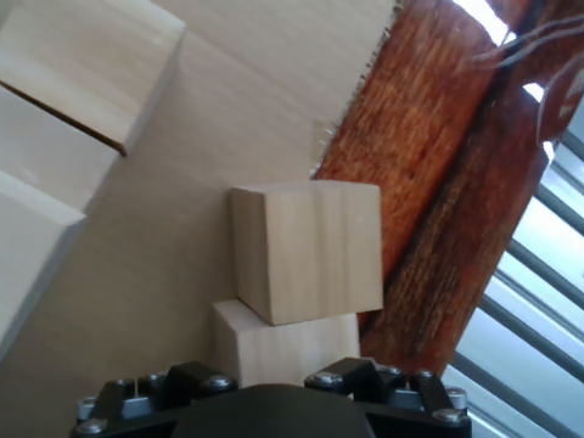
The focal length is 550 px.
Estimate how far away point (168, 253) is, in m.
0.292
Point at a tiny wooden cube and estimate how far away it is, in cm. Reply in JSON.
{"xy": [305, 223], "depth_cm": 24.8}
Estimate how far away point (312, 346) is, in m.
0.254
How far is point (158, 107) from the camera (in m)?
0.288
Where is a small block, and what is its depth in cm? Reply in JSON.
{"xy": [265, 353], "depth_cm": 24.8}
